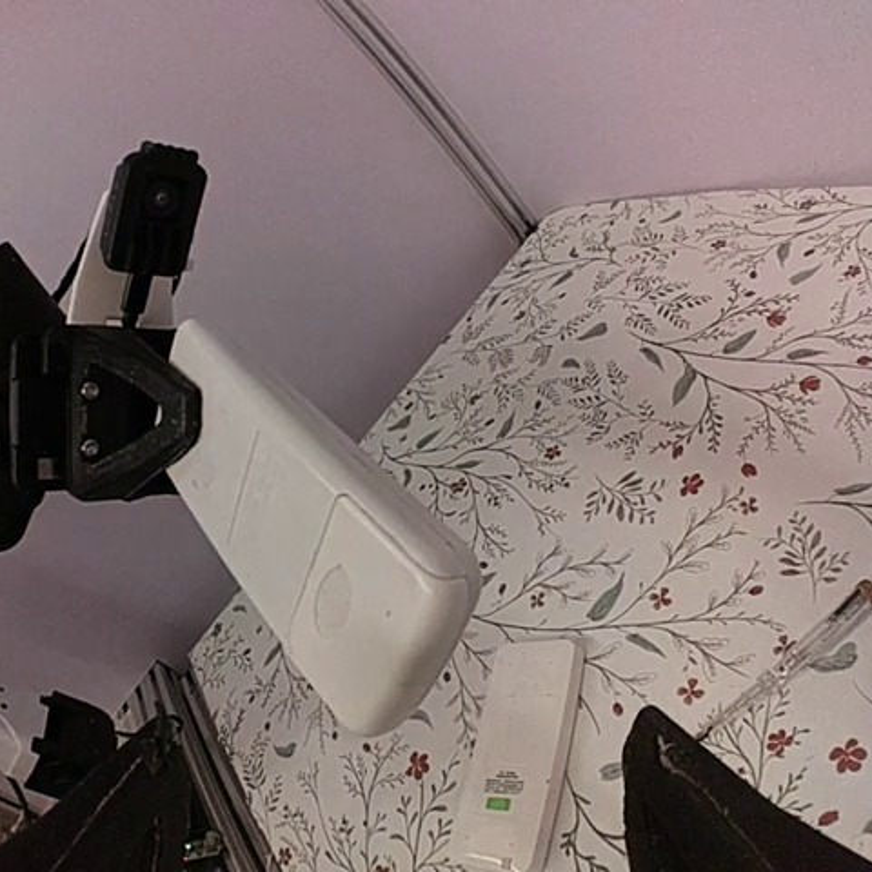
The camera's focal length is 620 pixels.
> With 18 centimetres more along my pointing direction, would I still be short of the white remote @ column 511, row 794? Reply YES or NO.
NO.
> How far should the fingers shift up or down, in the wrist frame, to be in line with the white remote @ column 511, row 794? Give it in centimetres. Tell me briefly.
Estimate: 20.9 centimetres down.
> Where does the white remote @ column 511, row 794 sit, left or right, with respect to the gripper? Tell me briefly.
Right, no doubt.
